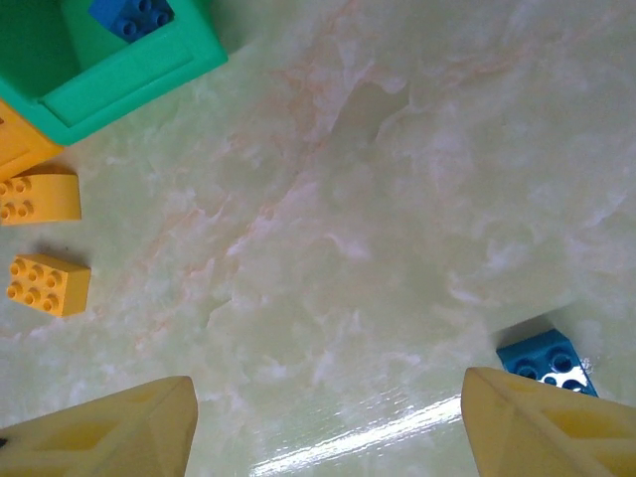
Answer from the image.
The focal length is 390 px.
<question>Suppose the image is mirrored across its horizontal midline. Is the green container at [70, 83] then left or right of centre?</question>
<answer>Left</answer>
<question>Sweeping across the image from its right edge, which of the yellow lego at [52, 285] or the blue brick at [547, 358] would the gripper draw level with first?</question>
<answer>The blue brick</answer>
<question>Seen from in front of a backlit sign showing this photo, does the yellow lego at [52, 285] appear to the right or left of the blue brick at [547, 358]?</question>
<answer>Left</answer>
